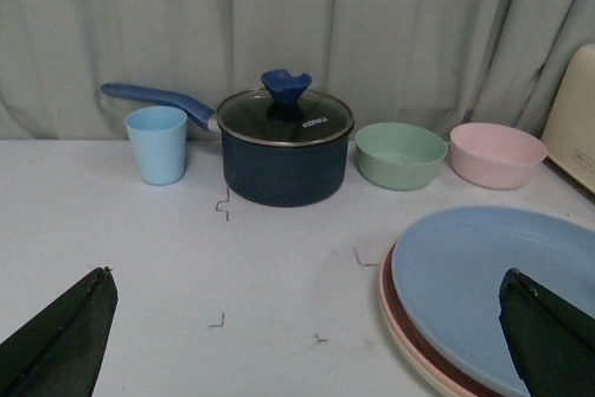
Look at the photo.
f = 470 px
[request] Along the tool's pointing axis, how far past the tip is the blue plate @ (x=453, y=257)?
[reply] The blue plate @ (x=453, y=257) is 28.1 centimetres ahead.
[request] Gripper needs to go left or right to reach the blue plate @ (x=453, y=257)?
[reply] Looks like right.
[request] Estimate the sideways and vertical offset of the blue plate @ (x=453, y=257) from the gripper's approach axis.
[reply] Shift 18.7 centimetres right and 23.4 centimetres down.
